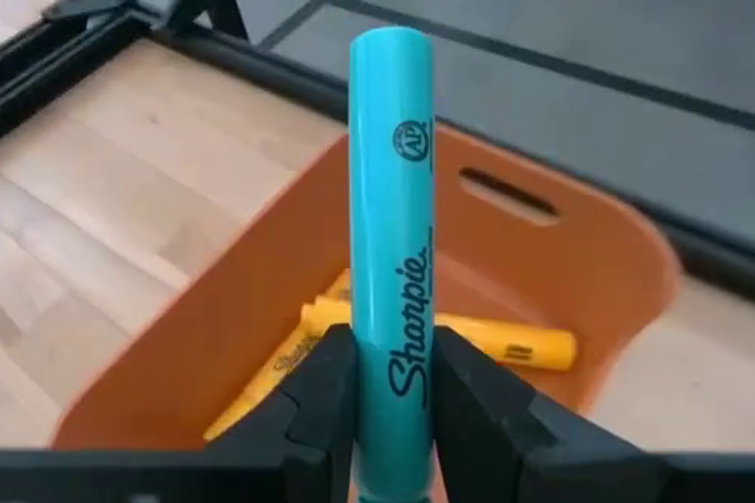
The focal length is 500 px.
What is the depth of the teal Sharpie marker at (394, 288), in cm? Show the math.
Physical size: about 1.9 cm
Edge pixels: (351, 288), (432, 288)
Size in pixels = 432 - 351 = 81 px
Depth = focal length * physical size / size in pixels = 500 * 1.9 / 81 = 11.7 cm
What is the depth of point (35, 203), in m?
0.33
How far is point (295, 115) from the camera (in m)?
0.35
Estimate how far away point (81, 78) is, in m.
0.40
